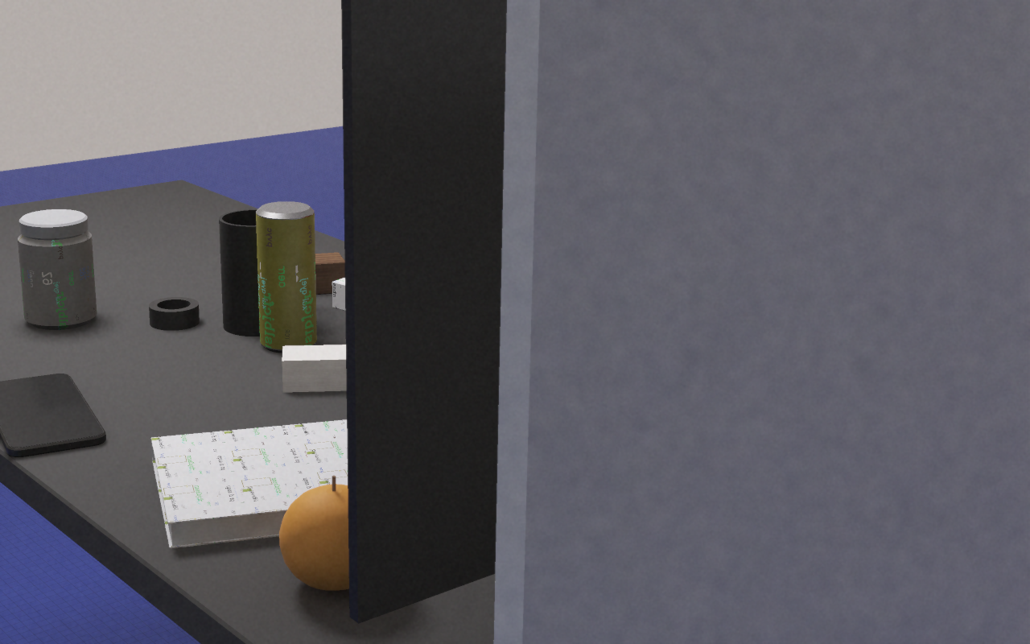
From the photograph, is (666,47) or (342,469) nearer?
(666,47)

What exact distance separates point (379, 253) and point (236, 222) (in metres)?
0.767

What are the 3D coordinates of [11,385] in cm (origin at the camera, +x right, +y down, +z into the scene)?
(-43.0, 5.4, 129.7)

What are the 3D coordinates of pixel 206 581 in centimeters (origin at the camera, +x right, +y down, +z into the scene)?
(-20.2, 17.0, 99.3)

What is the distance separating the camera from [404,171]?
0.735 m

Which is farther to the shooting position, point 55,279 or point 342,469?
point 55,279

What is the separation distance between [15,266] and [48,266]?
0.249 m

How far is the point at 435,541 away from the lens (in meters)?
0.812

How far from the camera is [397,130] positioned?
2.383ft

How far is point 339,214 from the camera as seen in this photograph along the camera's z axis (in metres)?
5.223

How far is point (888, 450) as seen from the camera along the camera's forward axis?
85.0 cm

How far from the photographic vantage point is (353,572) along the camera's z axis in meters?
0.786

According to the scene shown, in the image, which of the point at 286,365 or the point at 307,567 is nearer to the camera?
the point at 307,567

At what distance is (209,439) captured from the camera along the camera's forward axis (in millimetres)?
1167

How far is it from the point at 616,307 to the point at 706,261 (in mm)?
59

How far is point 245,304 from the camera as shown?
1.446 m

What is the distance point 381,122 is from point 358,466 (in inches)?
6.85
